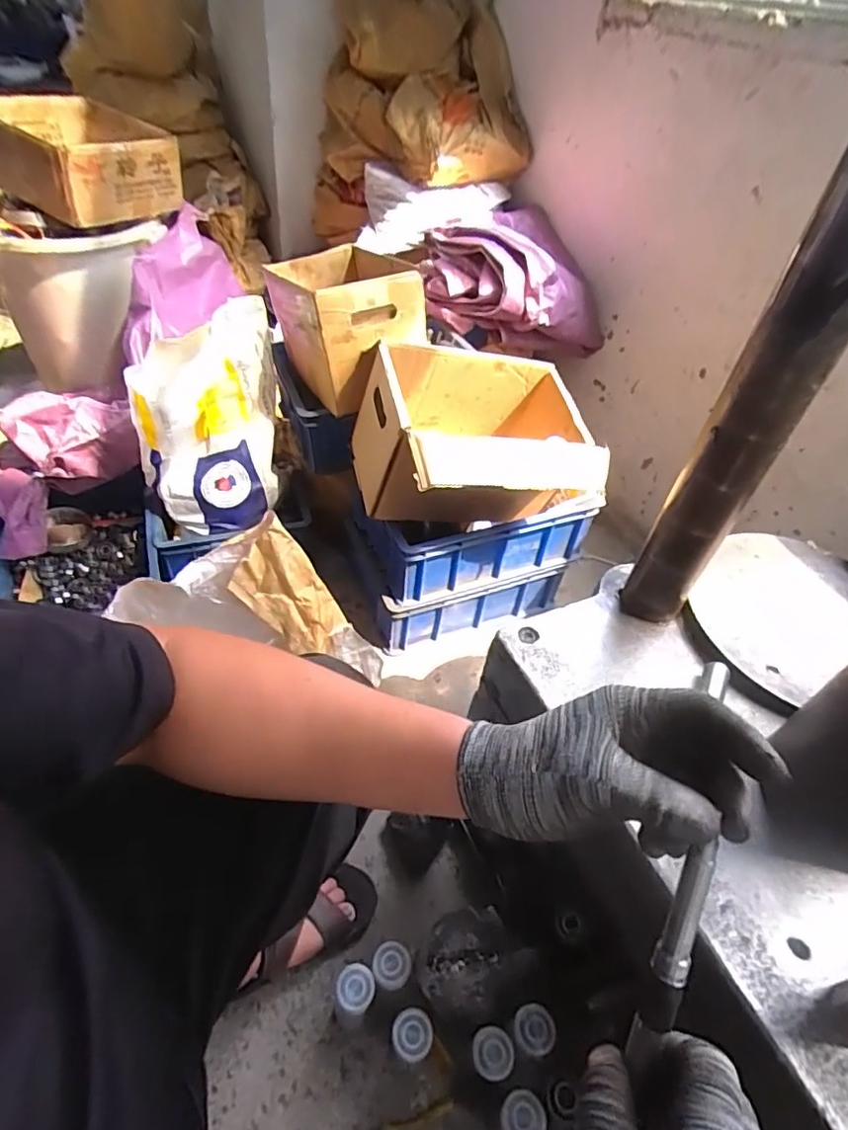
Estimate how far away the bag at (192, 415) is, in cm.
102.2
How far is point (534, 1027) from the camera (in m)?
0.625
